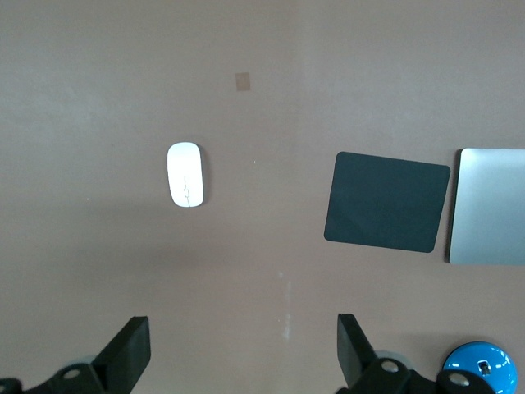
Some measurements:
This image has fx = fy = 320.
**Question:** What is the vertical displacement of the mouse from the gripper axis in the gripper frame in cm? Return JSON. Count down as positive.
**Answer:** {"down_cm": -8.7}

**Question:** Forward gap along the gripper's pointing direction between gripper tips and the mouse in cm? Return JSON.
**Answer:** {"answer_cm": 39.5}

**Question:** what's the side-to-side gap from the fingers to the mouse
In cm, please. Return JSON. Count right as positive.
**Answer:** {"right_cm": -12.9}

